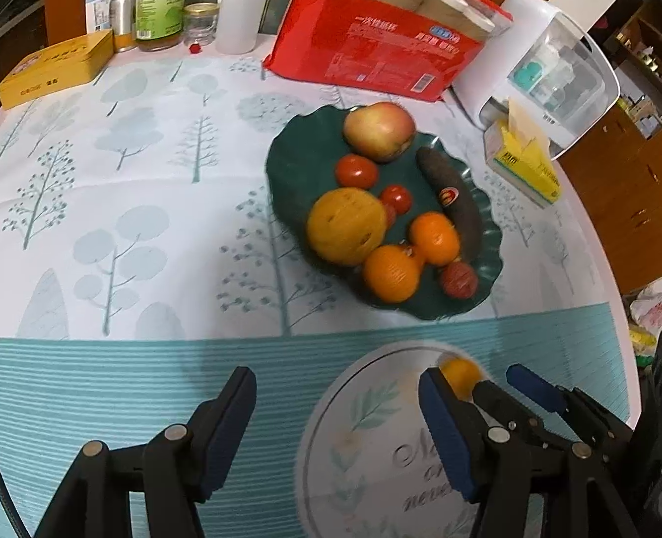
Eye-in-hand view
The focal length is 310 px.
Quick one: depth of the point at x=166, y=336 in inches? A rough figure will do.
7
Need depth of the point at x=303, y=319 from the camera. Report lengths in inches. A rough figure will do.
8
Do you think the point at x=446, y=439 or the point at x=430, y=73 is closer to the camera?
point at x=446, y=439
